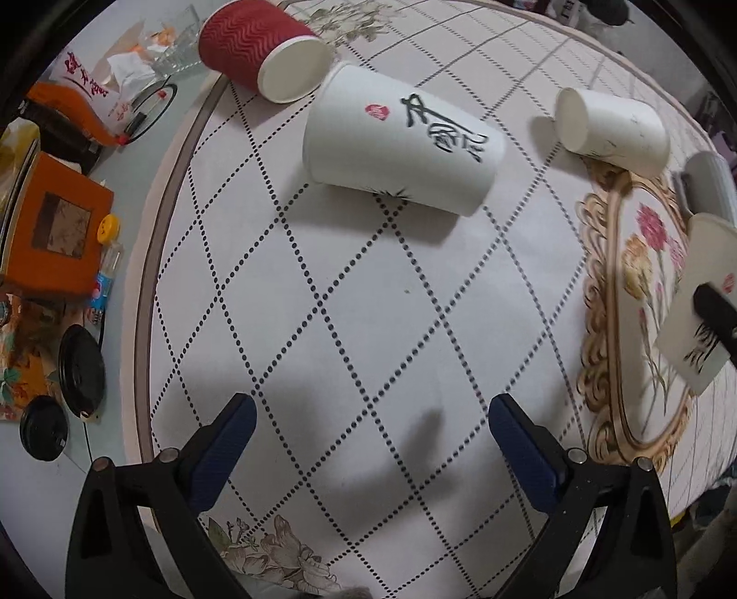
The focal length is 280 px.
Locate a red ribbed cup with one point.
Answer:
(258, 46)

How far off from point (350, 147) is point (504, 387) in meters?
0.148

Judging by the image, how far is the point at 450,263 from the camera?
154mm

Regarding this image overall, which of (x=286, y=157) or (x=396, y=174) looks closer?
(x=396, y=174)

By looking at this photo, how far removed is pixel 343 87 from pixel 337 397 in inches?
6.15

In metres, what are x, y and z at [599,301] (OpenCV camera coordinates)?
(0.154, -0.008, 0.145)

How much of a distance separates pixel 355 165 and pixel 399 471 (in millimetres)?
162

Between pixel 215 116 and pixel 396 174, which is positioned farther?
pixel 215 116

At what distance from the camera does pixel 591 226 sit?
0.149 meters

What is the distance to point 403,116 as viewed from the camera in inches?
3.91

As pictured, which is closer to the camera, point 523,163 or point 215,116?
point 523,163

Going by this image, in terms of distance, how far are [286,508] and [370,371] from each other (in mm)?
111

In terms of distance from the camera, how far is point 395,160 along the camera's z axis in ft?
0.362

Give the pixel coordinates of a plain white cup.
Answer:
[607,129]

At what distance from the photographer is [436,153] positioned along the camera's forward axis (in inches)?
4.17

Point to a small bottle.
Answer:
(106, 257)

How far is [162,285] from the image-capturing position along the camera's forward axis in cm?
16.6

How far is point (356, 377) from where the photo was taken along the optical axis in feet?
0.497

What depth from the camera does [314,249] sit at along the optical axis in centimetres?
15.9

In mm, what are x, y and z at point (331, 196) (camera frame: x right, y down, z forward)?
(-24, -71, 162)
